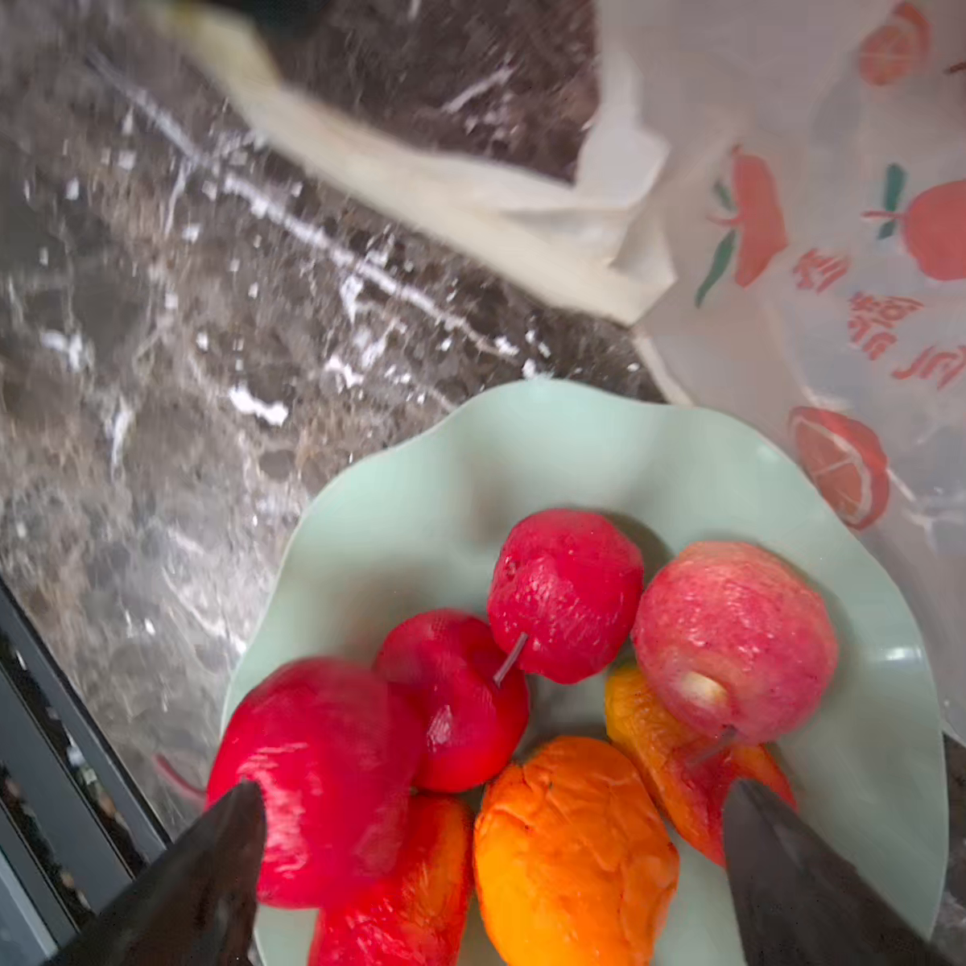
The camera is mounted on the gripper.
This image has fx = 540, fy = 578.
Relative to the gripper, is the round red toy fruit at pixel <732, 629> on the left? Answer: no
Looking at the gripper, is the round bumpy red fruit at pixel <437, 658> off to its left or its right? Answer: left
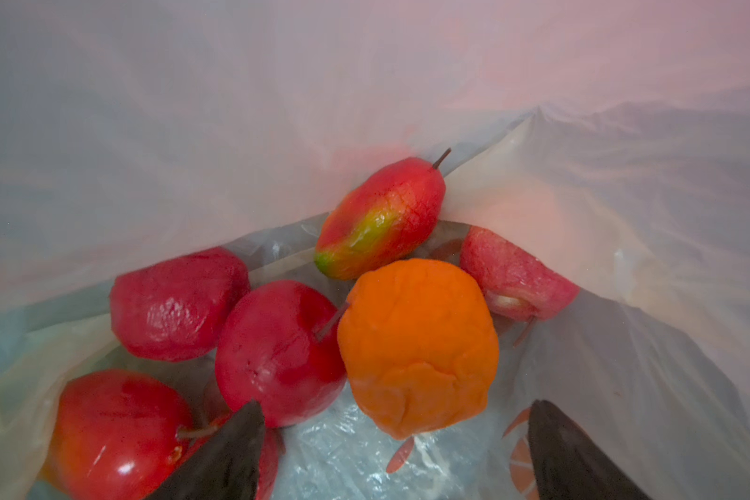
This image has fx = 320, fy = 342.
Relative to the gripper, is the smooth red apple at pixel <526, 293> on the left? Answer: no
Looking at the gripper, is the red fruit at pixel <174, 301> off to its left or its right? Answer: left
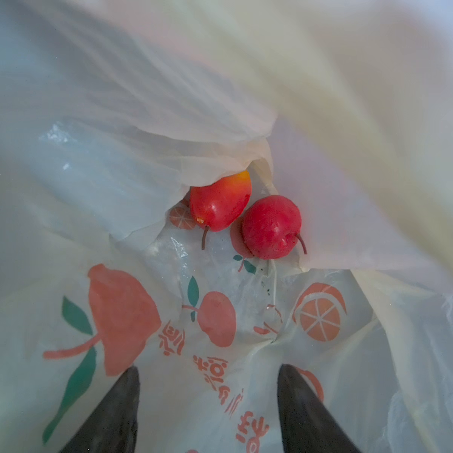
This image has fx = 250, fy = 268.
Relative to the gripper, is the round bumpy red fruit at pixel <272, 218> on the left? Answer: no
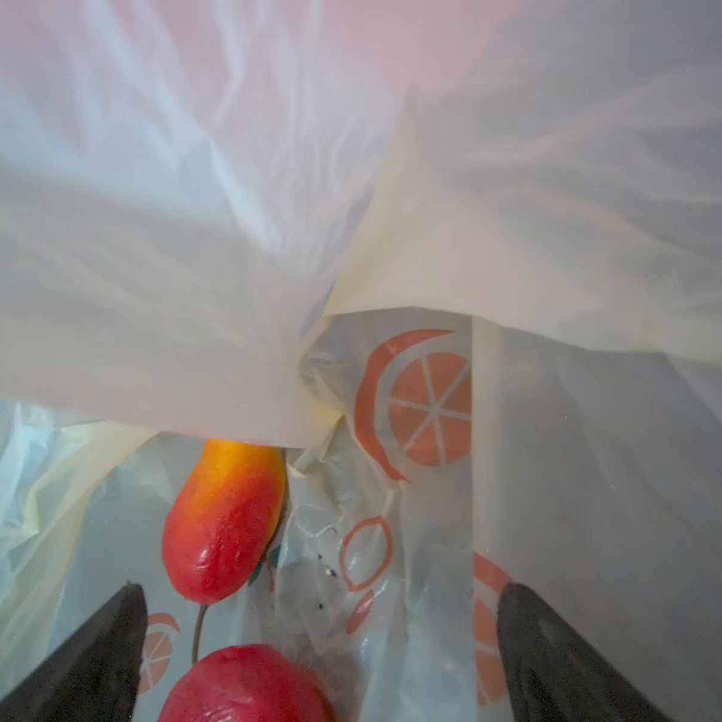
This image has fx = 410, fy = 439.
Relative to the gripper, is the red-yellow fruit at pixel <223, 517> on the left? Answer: yes
